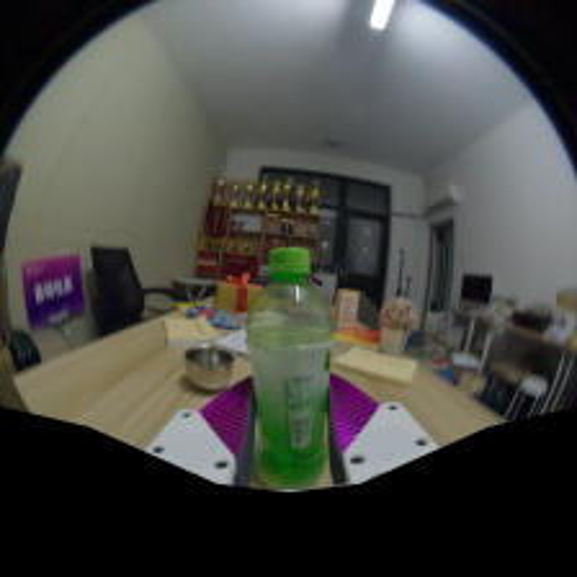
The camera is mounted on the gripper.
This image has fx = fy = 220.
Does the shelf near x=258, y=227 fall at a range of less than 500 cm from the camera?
yes
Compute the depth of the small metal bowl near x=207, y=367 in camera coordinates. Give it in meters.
The depth is 0.283 m.
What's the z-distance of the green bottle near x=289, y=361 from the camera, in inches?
3.9 in or so.
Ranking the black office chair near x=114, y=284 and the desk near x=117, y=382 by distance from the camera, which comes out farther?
I think the black office chair.
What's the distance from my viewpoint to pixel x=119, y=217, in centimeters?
138.0 cm from the camera.
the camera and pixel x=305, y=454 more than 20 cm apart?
no
